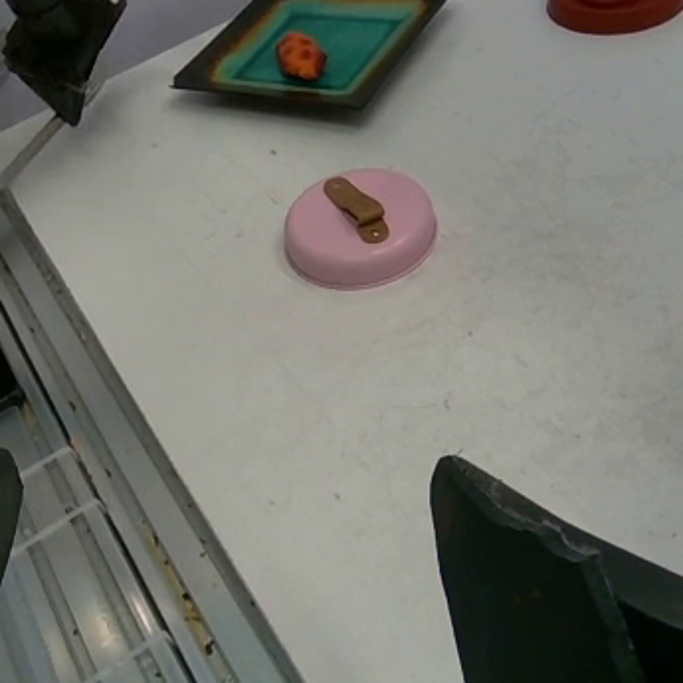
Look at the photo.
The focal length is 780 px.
Give me the range from the camera to the pink lid at <327, 250>. Tell me briefly.

Approximately 21.0 inches.

Measure how far the pink lid at <327, 250> and the food at <301, 58> are from each other. Tell me briefly.

The distance is about 10.3 inches.

teleop here, will the pink lid at <327, 250> fit between the pads at 1.8 inches open?

nope

Say the depth of the food at <301, 58>. Tell me briefly.

Roughly 27.5 inches from the viewpoint.

